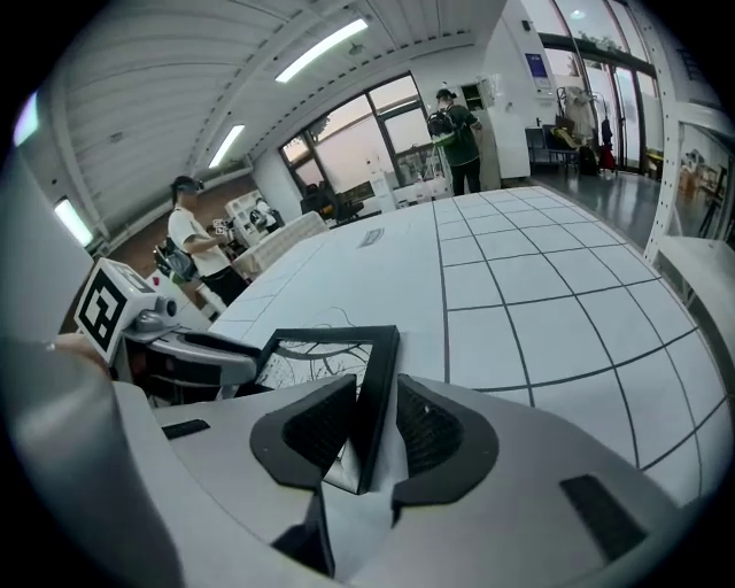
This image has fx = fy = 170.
(1) Assess if the spot at (299, 215) is at a larger distance from the camera than the spot at (470, 254).
Solution: yes
(2) Ranking the spot at (314, 163) and the spot at (407, 257) by distance from the camera, which comes out farther? Answer in a sentence.
Solution: In terms of distance to the camera, between the spot at (314, 163) and the spot at (407, 257) the larger belongs to the spot at (314, 163).
(3) How much distance separates the camera from the spot at (404, 161), in m? Answer in a sentence.
Solution: In camera coordinates, the spot at (404, 161) has a depth of 3.05 meters.
(4) what is distance of the spot at (451, 164) to the camera
(Unit: m) Answer in a sentence.
Solution: The photo places the spot at (451, 164) at a depth of 1.86 meters.
(5) Depth to the spot at (307, 171), please. (Unit: m) Answer in a sentence.
Solution: From where the picture was taken, the spot at (307, 171) is about 3.71 meters away.
